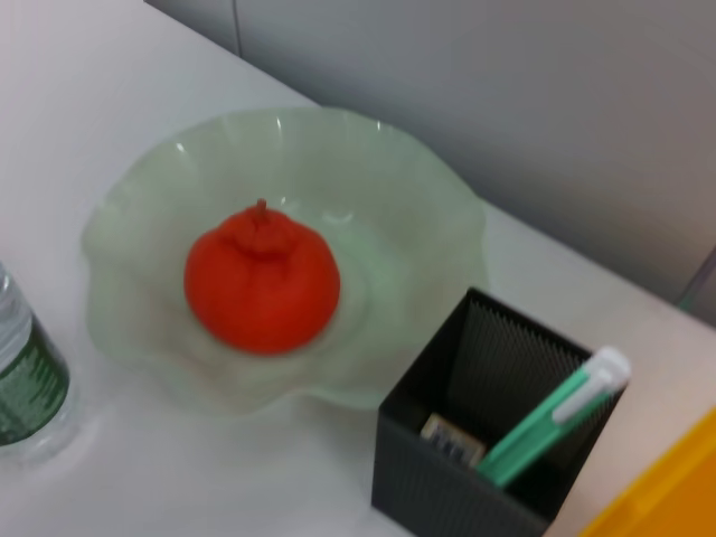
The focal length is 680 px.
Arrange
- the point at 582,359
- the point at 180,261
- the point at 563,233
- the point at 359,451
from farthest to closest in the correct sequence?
the point at 563,233, the point at 180,261, the point at 359,451, the point at 582,359

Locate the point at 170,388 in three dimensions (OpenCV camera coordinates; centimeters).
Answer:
(-10.6, 6.5, 37.1)

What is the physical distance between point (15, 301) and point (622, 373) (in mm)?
244

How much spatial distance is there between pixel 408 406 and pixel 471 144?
24.5 cm

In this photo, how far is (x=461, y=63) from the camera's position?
429 mm

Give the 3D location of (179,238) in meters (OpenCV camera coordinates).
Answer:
(-0.111, -0.019, 0.405)

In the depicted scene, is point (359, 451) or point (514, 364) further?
point (359, 451)

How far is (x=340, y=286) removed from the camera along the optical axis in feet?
1.34

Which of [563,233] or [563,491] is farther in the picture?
[563,233]

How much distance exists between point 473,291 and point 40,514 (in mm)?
233

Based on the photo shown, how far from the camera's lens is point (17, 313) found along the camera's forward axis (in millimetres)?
284

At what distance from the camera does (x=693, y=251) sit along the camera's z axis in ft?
1.36

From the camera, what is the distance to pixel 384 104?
0.50 meters

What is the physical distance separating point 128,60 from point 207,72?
0.211 ft

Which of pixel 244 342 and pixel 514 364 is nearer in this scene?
pixel 514 364

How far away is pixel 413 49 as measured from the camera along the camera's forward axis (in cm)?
44.7

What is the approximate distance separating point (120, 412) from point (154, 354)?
0.168 feet

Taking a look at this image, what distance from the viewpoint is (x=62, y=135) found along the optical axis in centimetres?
48.5

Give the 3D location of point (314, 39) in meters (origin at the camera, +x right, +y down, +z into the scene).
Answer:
(-0.037, -0.170, 0.502)

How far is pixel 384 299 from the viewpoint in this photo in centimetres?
40.4

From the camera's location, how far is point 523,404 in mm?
319

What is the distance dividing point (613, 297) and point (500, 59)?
0.525 feet

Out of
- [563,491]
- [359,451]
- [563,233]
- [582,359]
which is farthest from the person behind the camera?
[563,233]
